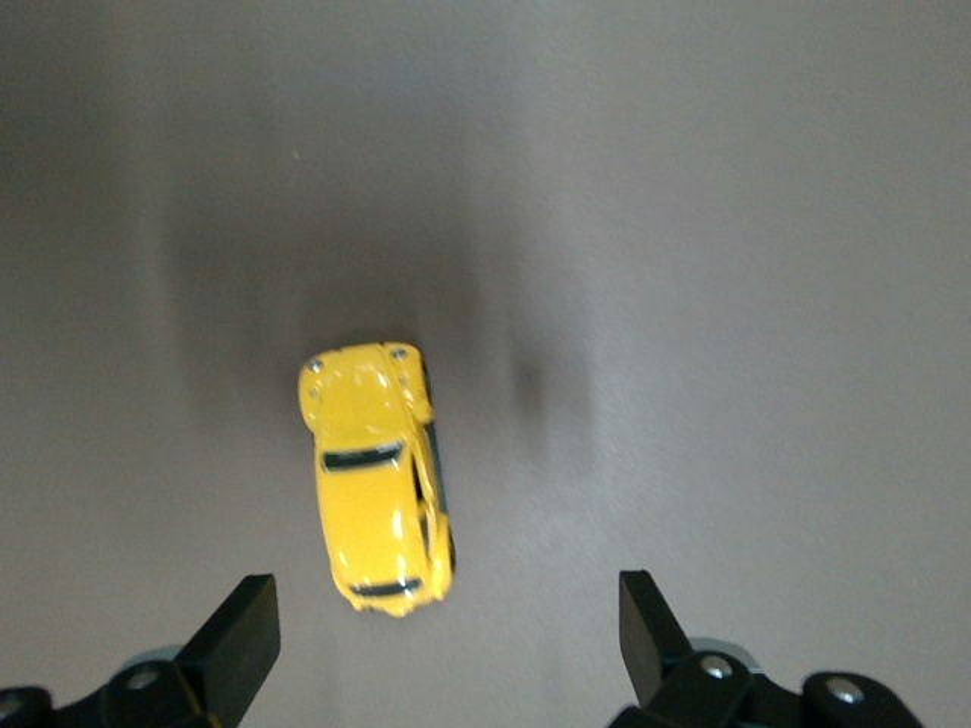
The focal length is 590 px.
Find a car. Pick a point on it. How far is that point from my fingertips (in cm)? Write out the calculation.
Where the fingertips would meet: at (450, 580), depth ~ 16.4 cm
Car: at (366, 393), depth ~ 20.0 cm
Ahead = object depth - fingertip depth = 20.0 - 16.4 = 3.6 cm
Right of the fingertips ~ -3.1 cm
Down from the fingertips ~ -5.1 cm
Distance = sqrt(ahead**2 + right**2 + down**2) = sqrt(3.6**2 + (-3.1)**2 + (-5.1)**2) = 7.0 cm
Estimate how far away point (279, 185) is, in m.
0.22
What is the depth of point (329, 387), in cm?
20.1
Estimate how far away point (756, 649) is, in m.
0.24
